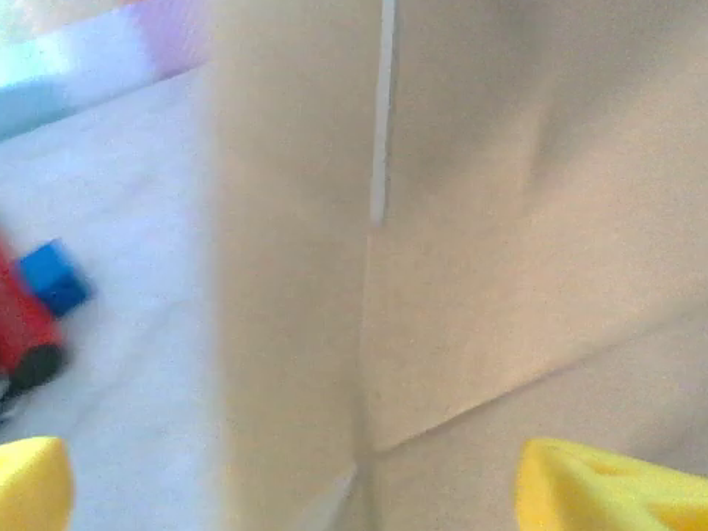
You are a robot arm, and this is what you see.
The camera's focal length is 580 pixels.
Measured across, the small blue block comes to 1.2 inches.
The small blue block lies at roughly 15.3 inches from the camera.
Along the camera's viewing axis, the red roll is 13.9 inches out.
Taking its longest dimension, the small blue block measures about 1.9 inches.
